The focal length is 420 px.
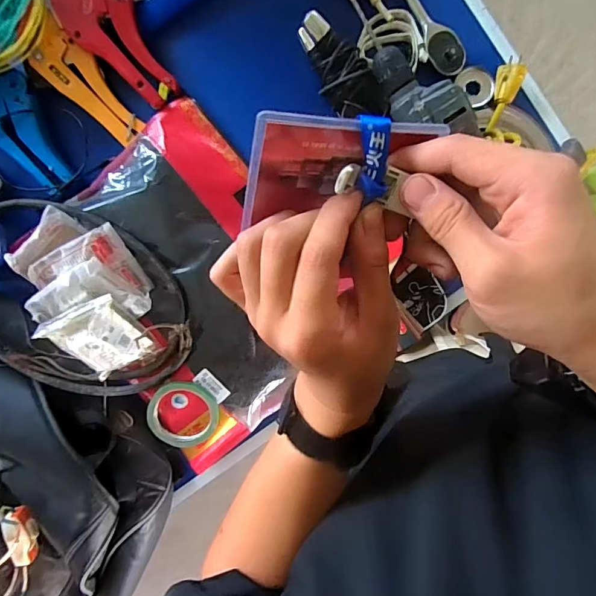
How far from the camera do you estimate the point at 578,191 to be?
0.553 feet

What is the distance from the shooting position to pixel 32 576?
64.4 centimetres

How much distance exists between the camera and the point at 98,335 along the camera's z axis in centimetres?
51.8

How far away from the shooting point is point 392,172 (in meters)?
0.206

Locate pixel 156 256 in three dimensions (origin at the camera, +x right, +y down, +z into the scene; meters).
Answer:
(-0.188, -0.055, 0.577)

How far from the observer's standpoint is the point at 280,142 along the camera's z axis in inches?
7.74

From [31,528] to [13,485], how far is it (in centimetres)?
6.7

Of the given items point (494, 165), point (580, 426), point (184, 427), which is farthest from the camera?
point (184, 427)

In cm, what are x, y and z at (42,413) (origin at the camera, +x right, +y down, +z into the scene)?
(-33.6, 15.4, 57.4)

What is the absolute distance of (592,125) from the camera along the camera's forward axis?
4.038 feet

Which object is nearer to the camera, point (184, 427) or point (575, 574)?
point (575, 574)

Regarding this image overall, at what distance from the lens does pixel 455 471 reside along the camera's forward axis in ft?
0.905

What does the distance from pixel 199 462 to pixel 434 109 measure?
0.568 meters

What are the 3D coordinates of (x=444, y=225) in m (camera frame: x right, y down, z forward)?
(0.069, -0.033, 0.193)

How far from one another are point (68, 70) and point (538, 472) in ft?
2.291

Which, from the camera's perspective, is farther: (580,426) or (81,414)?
(81,414)

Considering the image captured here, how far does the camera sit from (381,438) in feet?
1.186

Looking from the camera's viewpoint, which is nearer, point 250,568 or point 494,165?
point 494,165

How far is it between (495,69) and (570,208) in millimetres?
480

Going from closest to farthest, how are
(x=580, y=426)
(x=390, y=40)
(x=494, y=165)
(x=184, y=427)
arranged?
(x=494, y=165)
(x=580, y=426)
(x=390, y=40)
(x=184, y=427)

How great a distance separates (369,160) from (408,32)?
458 millimetres

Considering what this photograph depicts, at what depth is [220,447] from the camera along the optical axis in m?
0.629

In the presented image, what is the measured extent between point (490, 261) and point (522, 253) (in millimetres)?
13
